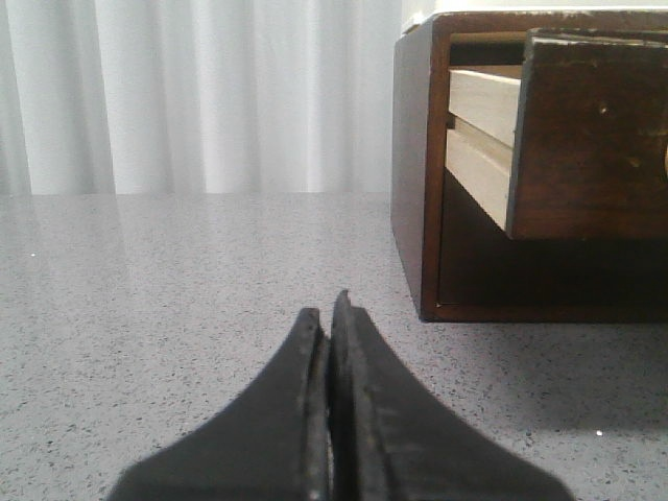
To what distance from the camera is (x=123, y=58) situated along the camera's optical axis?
2.373 ft

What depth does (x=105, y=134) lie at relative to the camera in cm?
76.4

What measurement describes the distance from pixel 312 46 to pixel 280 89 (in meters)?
0.075

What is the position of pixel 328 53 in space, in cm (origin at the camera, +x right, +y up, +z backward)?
(-0.9, 24.4, -72.2)

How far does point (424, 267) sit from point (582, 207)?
0.169m

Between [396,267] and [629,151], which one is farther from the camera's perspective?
[396,267]

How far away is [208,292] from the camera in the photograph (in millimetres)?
432

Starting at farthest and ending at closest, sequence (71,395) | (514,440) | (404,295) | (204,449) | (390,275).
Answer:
1. (390,275)
2. (404,295)
3. (71,395)
4. (514,440)
5. (204,449)

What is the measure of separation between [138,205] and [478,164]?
0.602m

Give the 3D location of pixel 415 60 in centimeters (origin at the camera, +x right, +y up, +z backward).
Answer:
(6.1, 12.6, -38.7)

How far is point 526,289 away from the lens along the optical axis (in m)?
0.362

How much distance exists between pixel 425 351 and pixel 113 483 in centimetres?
19.2

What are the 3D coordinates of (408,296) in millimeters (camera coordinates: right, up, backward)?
(60, -57, -417)

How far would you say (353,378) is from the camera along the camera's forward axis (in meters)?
0.087

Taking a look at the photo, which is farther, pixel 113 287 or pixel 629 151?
pixel 113 287

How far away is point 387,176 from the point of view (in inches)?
31.05

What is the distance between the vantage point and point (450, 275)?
1.185 ft

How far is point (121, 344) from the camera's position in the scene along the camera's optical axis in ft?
1.152

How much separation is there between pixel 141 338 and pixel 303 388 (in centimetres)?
31.0

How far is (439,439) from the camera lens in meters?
0.066

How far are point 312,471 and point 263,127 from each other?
72.6 centimetres

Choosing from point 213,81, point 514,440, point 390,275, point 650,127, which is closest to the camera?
point 650,127
